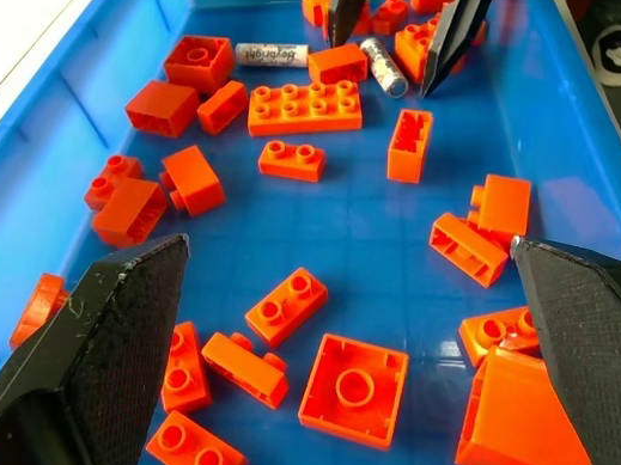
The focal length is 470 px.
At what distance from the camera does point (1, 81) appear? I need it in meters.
0.307 meters
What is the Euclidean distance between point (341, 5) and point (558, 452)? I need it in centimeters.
24.5 centimeters
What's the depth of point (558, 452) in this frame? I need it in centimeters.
12.5 centimeters
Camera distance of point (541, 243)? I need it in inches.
3.5 inches
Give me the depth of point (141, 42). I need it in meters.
0.274 meters
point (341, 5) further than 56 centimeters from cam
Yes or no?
No
